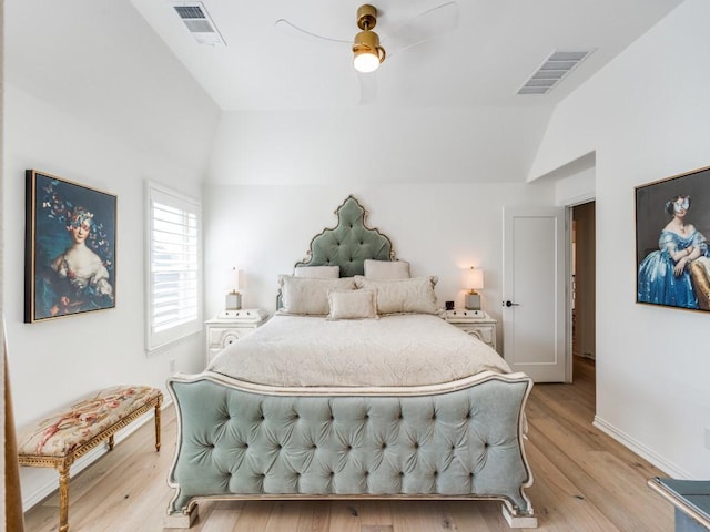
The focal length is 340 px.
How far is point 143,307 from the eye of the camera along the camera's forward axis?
295cm

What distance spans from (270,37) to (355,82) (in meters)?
0.85

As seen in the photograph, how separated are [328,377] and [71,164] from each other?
2.18 metres

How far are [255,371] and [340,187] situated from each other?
8.99 ft

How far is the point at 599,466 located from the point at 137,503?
2.96 meters

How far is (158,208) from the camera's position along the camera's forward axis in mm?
3176

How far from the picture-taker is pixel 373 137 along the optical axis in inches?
145

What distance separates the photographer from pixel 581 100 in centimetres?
304

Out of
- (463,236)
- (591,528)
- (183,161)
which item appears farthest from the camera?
(463,236)

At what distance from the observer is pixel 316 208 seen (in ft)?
13.5

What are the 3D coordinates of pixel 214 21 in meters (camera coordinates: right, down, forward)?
(-0.92, -1.60, 2.21)

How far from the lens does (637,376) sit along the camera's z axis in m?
2.49

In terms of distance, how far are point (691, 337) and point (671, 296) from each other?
0.27 m

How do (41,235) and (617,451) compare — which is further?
(617,451)

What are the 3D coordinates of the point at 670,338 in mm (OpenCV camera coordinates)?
(2088, 481, 2232)

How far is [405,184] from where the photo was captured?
412 centimetres

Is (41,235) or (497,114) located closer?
(41,235)

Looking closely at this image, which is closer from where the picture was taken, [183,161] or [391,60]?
[391,60]

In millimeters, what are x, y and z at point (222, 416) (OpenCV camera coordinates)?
(-708, 803, 1803)

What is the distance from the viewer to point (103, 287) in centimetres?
246

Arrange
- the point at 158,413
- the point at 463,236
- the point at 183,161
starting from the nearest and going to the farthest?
1. the point at 158,413
2. the point at 183,161
3. the point at 463,236

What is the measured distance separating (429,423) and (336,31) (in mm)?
2560

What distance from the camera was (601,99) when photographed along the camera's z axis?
2.79 m
